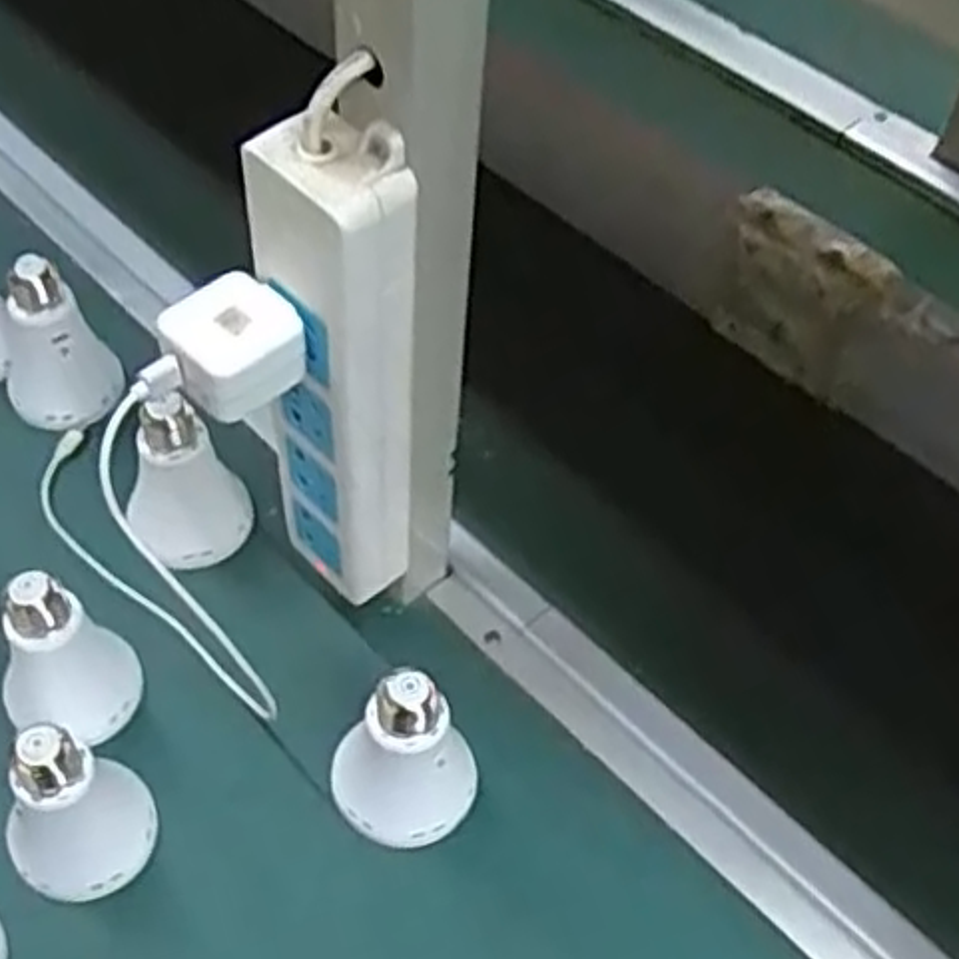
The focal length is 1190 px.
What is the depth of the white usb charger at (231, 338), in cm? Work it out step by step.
Edge pixels: (202, 287), (272, 404)
Actual size ≈ 4.9 cm
Size in the image = √((272 - 202)² + (404 - 287)²) = 136 px
Depth = focal length · actual size / size in the image = 1190 · 4.9 / 136 = 42.9 cm
